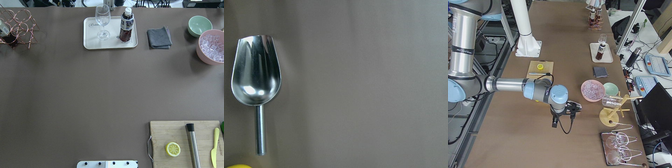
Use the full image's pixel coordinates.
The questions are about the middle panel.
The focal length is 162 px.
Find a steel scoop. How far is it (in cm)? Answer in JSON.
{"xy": [256, 70], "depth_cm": 32.6}
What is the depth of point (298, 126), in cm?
35.7
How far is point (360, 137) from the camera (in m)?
0.358
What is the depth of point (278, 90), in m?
0.309
